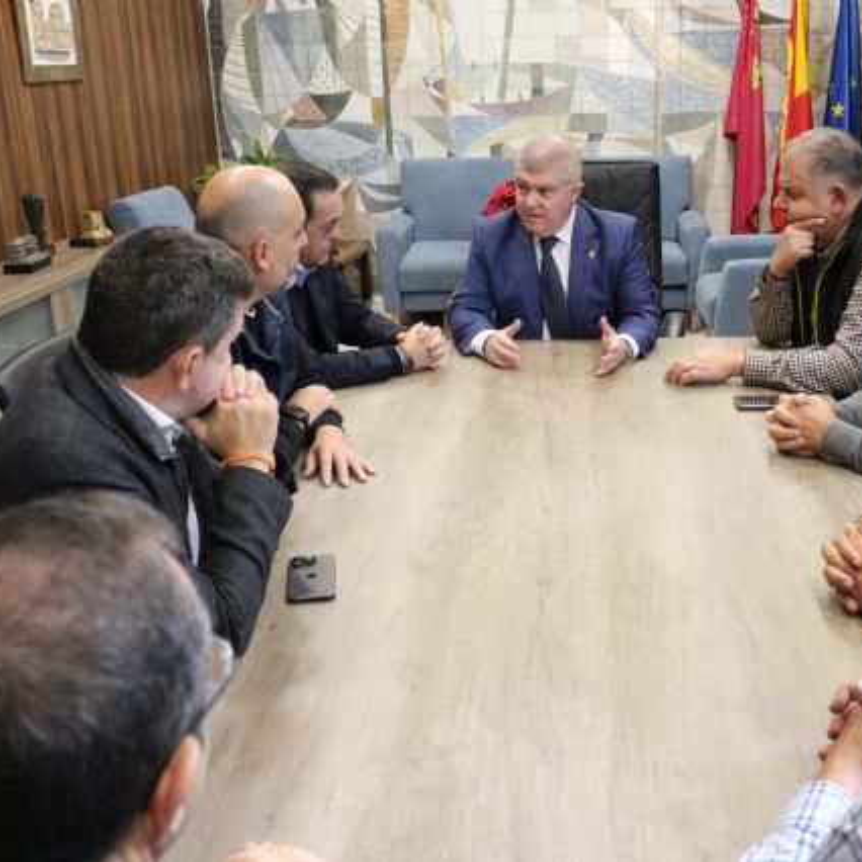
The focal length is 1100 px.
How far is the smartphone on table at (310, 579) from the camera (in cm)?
159.8
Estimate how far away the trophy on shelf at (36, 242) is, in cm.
405.5
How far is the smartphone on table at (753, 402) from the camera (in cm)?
239.3
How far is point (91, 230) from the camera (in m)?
4.63
